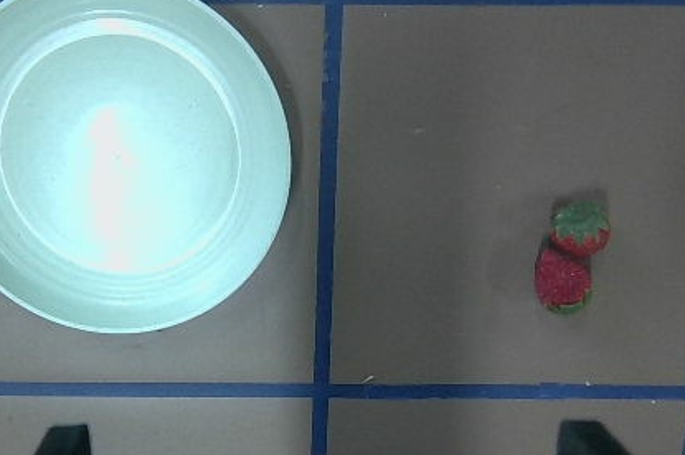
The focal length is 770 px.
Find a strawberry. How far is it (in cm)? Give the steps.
Location: (578, 225)
Edges: (552, 229), (609, 229)
Span in pixels = 609 - 552 = 57 px
True span ≈ 3.1 cm
Distance = focal length × true span / span in pixels = 770 × 3.1 / 57 = 41.9 cm
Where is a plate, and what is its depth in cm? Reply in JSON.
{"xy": [109, 147], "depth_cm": 43.9}
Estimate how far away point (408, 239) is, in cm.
45.9
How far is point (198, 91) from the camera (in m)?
0.43
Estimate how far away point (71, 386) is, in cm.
48.7
